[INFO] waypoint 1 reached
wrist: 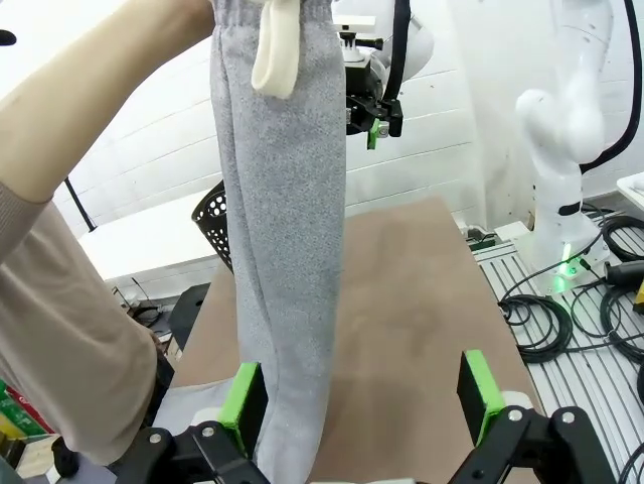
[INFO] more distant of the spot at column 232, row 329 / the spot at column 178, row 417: the spot at column 232, row 329
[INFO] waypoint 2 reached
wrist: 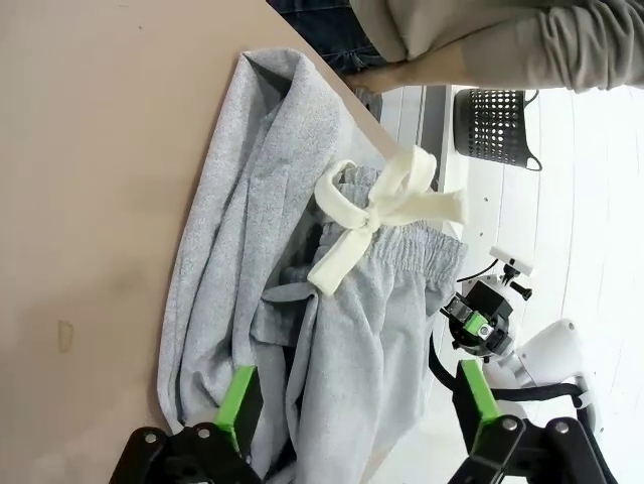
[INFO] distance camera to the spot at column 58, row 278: 10.1cm
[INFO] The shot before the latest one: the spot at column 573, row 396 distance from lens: 48.7cm
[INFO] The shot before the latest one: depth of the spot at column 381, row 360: 52.9cm
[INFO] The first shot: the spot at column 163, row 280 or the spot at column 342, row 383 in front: the spot at column 342, row 383
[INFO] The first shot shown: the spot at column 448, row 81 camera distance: 153.2cm
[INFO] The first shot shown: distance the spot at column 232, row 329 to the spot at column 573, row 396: 64.9cm
